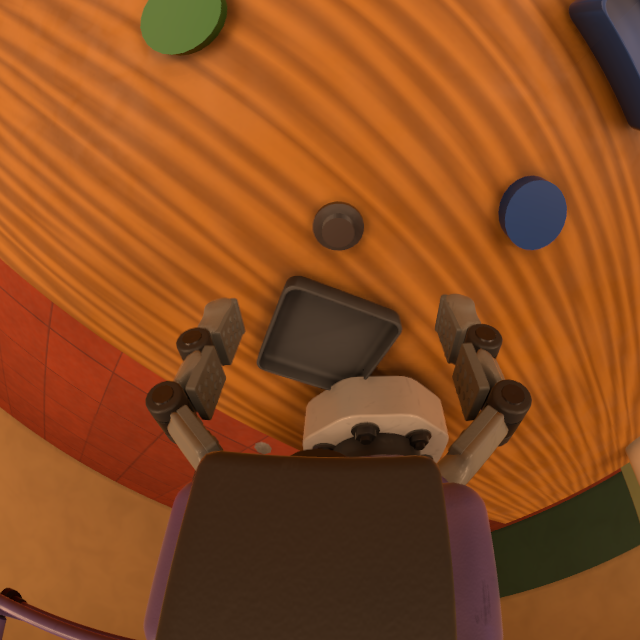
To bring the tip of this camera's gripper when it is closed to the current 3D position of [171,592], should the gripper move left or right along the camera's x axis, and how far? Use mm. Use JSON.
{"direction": "left", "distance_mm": 23}

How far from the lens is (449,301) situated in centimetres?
11.6

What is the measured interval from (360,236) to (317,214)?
0.034m

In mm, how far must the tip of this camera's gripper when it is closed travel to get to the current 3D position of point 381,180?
121

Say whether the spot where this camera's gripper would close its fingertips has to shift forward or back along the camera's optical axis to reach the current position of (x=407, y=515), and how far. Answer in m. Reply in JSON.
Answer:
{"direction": "back", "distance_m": 0.100}

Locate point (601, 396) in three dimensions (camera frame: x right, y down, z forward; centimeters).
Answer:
(40.2, 10.9, 33.9)

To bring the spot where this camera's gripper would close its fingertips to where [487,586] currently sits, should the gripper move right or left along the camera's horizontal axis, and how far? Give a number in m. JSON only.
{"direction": "right", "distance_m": 0.020}

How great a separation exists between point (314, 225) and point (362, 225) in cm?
3.3

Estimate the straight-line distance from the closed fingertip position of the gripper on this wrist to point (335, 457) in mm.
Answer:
94

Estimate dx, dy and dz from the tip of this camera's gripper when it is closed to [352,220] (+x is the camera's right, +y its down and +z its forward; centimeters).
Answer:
(1.5, -6.6, 8.8)

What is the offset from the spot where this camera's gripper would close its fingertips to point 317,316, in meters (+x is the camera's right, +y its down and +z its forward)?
(-0.009, 0.000, 0.145)

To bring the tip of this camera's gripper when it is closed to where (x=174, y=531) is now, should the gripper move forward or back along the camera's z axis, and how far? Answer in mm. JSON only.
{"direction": "back", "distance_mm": 83}

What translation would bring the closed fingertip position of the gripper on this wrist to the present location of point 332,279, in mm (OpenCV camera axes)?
(2, -29, 125)

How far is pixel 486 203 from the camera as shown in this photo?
20.5cm

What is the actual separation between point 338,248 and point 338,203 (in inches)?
1.34

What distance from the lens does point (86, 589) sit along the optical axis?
1903 millimetres

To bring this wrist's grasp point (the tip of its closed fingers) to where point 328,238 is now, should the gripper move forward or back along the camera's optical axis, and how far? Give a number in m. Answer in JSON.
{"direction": "forward", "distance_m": 0.088}

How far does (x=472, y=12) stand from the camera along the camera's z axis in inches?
4.83

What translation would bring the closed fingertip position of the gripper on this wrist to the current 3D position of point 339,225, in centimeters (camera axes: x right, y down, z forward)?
(0.6, -6.0, 8.2)

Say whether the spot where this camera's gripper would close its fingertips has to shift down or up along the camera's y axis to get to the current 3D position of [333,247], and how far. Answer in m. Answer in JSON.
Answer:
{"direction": "up", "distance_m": 0.050}
